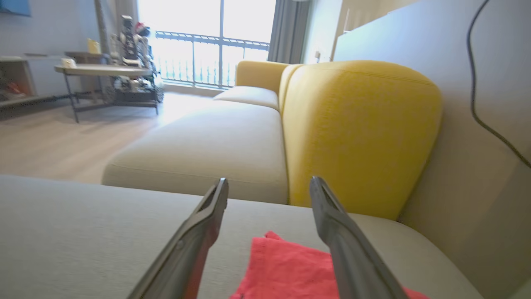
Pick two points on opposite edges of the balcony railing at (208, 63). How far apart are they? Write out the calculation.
Physical size: about 81.5 cm
Edges: (206, 84), (211, 36)
Size in pixels = sqrt((211 - 206)^2 + (84 - 36)^2) = 48 px
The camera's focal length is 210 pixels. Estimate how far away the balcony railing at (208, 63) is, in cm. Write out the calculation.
Distance from the camera = focal length * physical size / size in pixels = 210 * 81.5 / 48 = 356.6 cm
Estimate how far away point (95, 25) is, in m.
2.67
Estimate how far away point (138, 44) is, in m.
2.47
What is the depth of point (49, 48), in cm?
214.1
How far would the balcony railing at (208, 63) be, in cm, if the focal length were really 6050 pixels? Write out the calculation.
Distance from the camera = focal length * physical size / size in pixels = 6050 * 81.5 / 48 = 10272.4 cm
